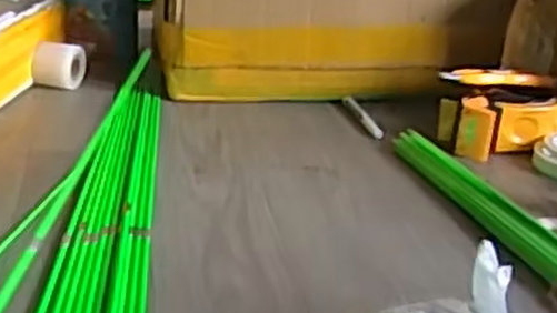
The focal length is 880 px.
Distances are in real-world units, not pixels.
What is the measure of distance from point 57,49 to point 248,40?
0.247 meters

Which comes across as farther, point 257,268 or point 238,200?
point 238,200

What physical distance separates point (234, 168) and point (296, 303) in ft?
0.869

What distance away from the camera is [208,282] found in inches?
29.24

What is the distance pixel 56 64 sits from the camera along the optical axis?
1.116 meters

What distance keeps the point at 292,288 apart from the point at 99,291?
15.9 cm

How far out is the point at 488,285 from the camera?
49.6 centimetres

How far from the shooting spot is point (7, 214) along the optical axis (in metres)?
0.829

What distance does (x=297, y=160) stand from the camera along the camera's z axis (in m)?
0.987

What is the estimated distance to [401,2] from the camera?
109.0cm

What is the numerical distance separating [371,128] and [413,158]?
0.348ft

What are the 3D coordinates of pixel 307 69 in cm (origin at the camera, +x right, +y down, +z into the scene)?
(3.7, -11.2, 111.7)

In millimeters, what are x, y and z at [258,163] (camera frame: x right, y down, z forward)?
(-22, 7, 972)

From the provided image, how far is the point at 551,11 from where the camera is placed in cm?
108.3

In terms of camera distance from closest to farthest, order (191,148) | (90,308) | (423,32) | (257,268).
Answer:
1. (90,308)
2. (257,268)
3. (191,148)
4. (423,32)

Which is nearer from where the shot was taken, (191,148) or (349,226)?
(349,226)

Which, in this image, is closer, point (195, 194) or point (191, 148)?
point (195, 194)

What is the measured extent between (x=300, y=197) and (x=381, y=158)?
136 millimetres

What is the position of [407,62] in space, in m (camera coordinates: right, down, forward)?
(0.167, -0.122, 1.132)

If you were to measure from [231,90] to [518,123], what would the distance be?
355 mm

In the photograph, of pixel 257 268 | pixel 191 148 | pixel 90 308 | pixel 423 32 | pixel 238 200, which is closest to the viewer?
pixel 90 308

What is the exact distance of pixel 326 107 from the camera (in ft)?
3.716

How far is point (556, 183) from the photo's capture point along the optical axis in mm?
983
